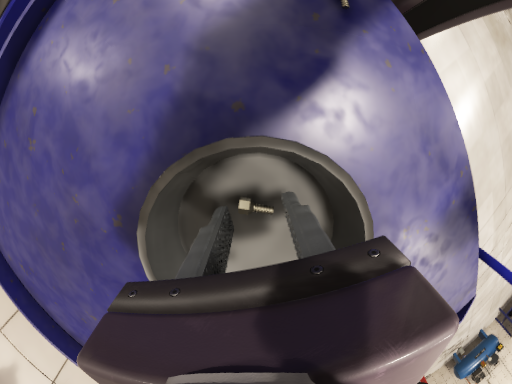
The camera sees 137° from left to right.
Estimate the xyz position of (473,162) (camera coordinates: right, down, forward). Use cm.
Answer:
(166.5, -22.6, 101.8)

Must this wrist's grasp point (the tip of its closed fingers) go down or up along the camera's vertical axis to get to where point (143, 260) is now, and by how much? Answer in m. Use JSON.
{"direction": "down", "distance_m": 0.039}

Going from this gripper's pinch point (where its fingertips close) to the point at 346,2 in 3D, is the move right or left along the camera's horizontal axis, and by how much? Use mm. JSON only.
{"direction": "right", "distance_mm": 82}

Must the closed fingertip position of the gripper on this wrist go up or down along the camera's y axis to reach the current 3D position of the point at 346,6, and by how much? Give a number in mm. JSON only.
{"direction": "up", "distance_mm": 188}

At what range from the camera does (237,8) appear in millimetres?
143

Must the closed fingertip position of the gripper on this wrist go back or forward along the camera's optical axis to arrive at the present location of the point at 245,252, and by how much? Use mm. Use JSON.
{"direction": "forward", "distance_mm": 27}

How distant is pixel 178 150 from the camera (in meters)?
0.183

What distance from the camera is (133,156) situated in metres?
0.184

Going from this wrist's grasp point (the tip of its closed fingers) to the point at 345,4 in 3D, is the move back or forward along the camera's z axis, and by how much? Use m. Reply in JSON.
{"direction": "back", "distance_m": 0.055}

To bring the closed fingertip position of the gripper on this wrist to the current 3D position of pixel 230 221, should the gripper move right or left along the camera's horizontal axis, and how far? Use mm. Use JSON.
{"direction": "left", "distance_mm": 23}

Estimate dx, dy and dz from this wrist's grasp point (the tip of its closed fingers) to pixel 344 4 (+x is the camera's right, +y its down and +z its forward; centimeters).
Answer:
(8.0, -18.9, -5.5)

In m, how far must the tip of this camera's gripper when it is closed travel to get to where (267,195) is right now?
0.019

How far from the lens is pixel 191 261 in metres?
0.106

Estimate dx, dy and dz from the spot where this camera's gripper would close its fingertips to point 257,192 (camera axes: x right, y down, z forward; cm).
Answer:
(0.0, -1.7, 0.8)

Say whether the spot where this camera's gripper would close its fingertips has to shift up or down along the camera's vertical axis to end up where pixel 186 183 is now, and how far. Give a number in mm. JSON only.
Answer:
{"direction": "up", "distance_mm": 25}

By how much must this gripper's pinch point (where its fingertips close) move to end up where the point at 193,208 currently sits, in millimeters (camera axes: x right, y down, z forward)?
(-61, -2, 13)

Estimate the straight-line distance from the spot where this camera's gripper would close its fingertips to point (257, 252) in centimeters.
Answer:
5.2
